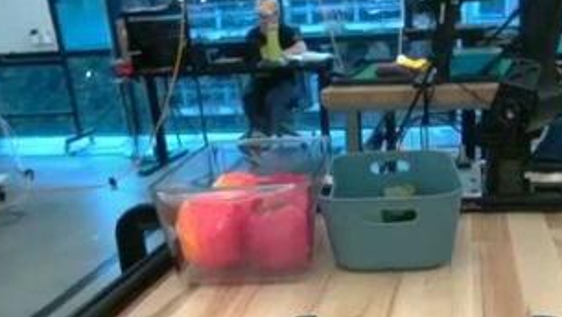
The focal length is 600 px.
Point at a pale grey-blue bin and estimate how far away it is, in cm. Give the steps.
Location: (376, 246)
Opposite edges: (323, 211), (459, 211)
Size in the image = 459 - 323 = 136 px
True size ~ 13.1 cm
Depth = focal length * true size / size in the image = 600 * 13.1 / 136 = 57.8 cm
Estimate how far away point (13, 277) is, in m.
2.83
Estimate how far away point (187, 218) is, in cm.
56.8
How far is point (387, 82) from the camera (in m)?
2.09
